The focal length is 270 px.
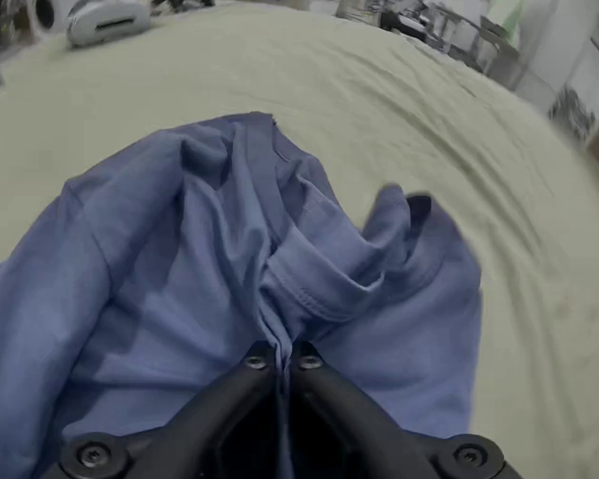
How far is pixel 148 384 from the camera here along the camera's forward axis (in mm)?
95

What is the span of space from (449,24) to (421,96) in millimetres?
4359

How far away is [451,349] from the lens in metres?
0.125

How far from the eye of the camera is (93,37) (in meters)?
0.291

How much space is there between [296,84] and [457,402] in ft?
0.964

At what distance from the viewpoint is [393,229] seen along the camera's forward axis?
0.477ft

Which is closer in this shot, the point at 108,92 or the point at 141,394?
the point at 141,394

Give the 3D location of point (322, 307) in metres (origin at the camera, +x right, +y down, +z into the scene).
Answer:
(0.010, 0.030, 0.118)

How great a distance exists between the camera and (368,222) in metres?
0.155

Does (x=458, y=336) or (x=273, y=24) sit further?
(x=273, y=24)

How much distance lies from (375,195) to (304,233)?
69mm

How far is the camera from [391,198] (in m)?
0.159

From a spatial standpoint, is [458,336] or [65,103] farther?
[65,103]

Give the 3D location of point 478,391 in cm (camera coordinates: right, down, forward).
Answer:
(10.4, 8.9, 11.9)

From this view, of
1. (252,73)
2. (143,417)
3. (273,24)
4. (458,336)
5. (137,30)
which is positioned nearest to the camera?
(143,417)

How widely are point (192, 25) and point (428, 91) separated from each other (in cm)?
41.0

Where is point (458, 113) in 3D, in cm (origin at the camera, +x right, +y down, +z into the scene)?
(23.5, -18.0, 32.3)

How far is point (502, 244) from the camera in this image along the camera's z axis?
0.186m

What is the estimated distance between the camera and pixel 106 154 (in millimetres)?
148

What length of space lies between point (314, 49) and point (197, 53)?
0.579 feet

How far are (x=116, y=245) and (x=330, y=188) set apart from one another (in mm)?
121

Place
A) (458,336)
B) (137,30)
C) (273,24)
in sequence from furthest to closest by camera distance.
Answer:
1. (273,24)
2. (137,30)
3. (458,336)

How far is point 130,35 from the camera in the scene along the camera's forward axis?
29.8 cm
